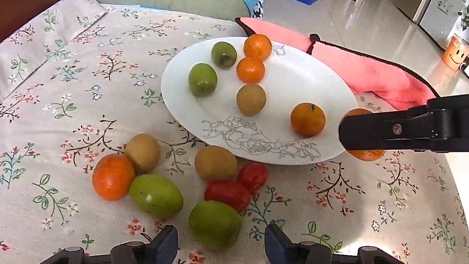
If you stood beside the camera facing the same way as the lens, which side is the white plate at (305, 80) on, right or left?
right
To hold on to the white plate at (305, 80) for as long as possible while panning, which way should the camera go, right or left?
right
